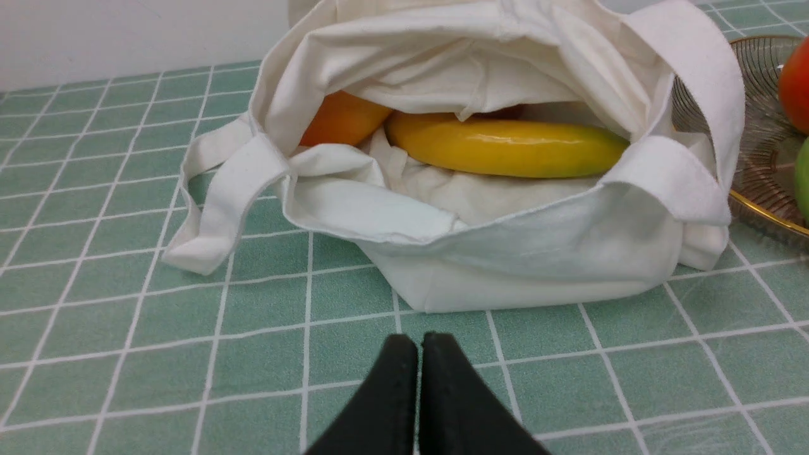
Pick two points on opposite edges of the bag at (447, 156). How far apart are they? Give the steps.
Actual span ≈ 34.1 cm
Endpoints: (184, 156), (738, 156)
Apparent span = 738 − 184 = 554 px
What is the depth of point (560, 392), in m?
0.27
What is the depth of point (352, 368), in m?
0.28
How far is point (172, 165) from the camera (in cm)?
43.3
